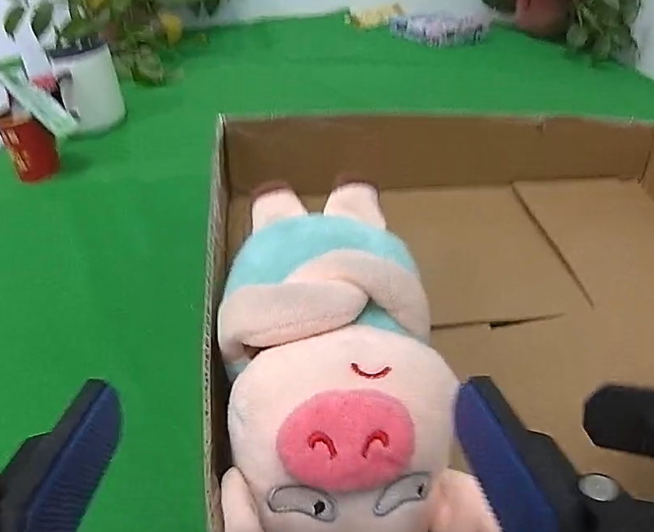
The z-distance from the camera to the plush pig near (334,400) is 0.17m.
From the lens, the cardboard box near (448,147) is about 0.44m away.
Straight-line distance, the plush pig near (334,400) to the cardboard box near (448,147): 0.33m.
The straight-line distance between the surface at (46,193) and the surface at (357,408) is 0.46m.
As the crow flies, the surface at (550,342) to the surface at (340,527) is 0.21m.
